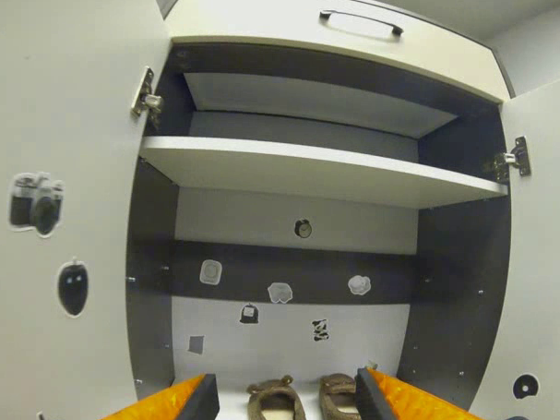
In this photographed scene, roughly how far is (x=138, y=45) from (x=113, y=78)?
65 millimetres

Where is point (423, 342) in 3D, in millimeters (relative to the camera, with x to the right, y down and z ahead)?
(299, 304, 498)

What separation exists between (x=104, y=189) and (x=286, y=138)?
433 millimetres

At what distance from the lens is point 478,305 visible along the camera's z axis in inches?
15.23

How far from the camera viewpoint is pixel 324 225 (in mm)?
566

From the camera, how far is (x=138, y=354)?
301 millimetres

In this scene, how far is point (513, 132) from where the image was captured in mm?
356

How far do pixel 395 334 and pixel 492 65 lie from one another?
2.198ft

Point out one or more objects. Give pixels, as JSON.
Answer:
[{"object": "shoe cabinet", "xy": [332, 13]}]

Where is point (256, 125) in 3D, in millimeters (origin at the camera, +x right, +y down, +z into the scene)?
(-50, -201, 589)

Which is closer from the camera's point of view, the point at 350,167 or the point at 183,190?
the point at 350,167

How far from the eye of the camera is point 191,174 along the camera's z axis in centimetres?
42.8

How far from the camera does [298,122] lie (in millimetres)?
603

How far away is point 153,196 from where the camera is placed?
1.308ft

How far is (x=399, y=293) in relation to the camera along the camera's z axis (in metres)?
0.571

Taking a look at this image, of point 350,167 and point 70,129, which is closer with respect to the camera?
point 70,129

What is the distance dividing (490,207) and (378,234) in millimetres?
239
